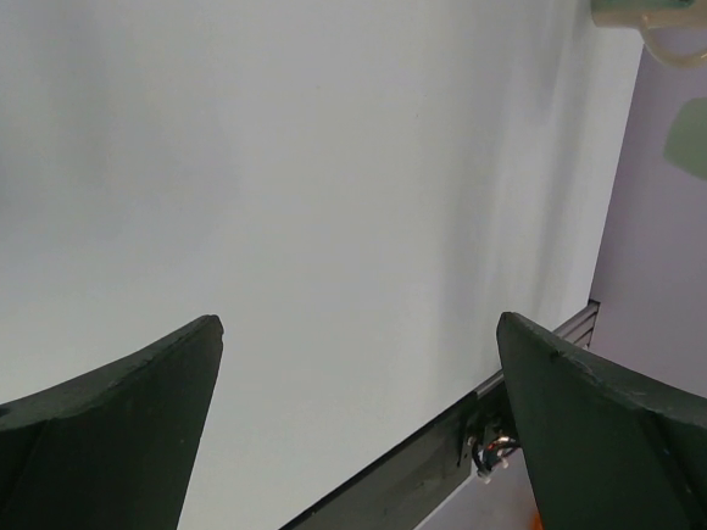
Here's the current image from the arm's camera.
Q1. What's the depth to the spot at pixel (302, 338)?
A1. Looks like 30.6 centimetres.

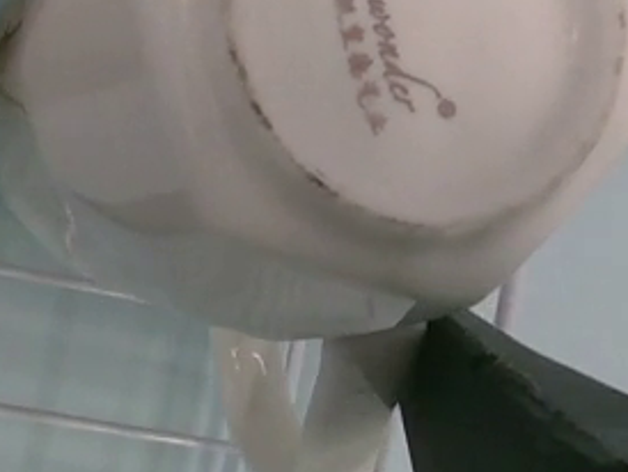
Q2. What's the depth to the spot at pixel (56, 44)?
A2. Looks like 9.4 centimetres.

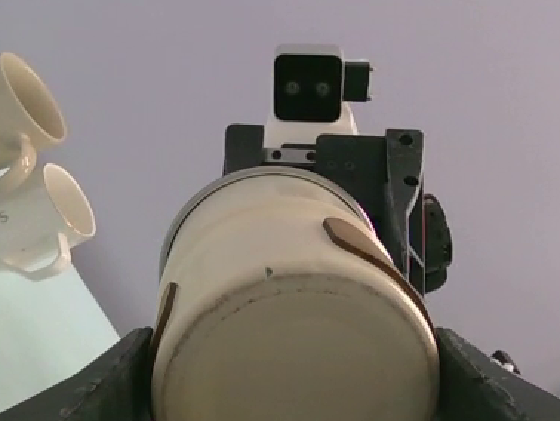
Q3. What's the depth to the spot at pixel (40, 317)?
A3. Looks like 65.2 centimetres.

